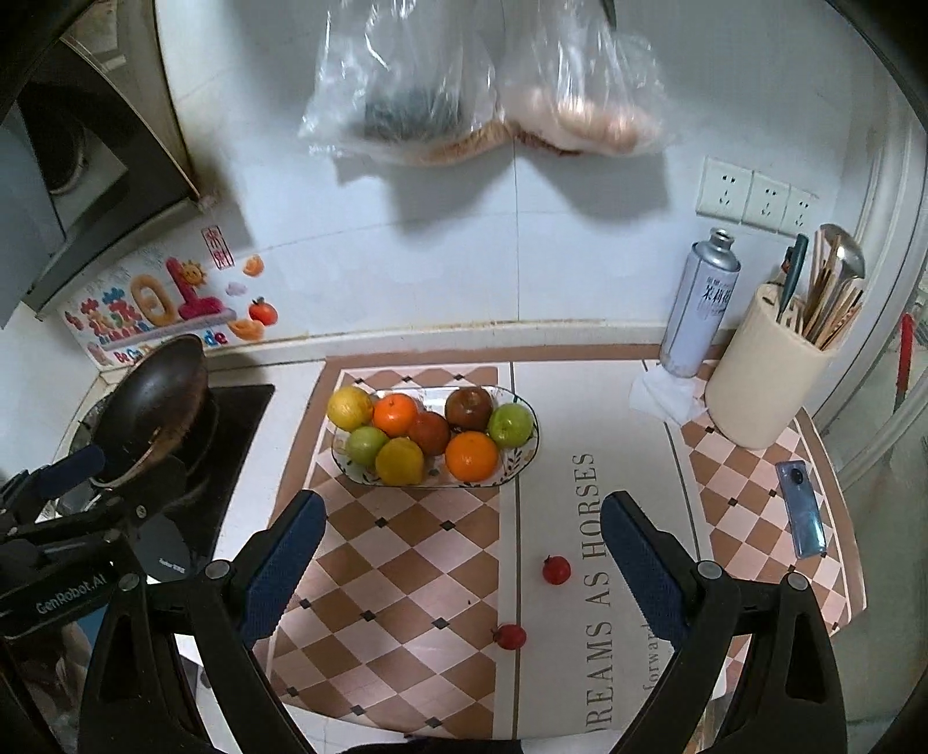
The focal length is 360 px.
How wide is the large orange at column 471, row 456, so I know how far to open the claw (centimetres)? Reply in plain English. In reality, the large orange at column 471, row 456 is 6.2 centimeters wide.
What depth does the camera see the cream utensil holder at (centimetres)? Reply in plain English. The photo places the cream utensil holder at a depth of 32.8 centimeters.
